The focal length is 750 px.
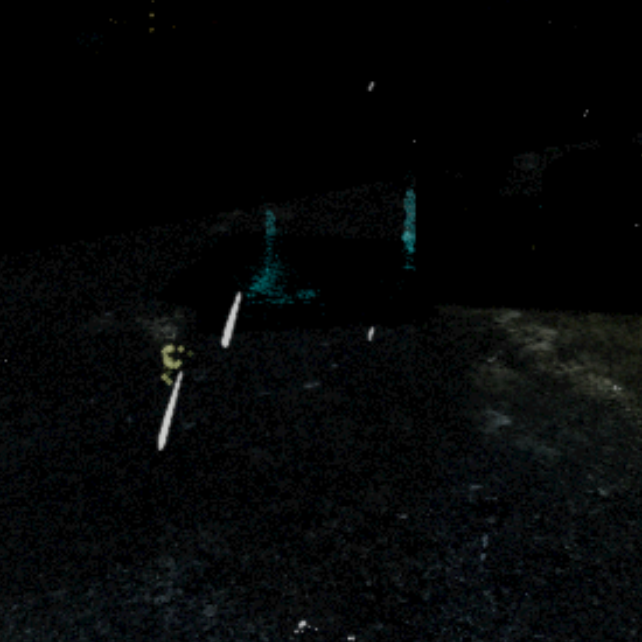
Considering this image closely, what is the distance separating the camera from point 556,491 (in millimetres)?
4605

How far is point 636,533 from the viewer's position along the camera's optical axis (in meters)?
4.32

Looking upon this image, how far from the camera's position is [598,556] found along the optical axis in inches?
164

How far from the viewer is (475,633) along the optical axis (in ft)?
12.1

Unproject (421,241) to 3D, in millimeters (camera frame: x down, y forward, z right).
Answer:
(-718, 6660, 778)

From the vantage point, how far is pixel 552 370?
5.83m

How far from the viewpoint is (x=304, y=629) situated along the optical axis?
365cm

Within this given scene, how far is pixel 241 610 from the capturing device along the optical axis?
12.2 feet

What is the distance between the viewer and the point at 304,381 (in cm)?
566

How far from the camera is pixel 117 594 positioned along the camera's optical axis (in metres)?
3.77
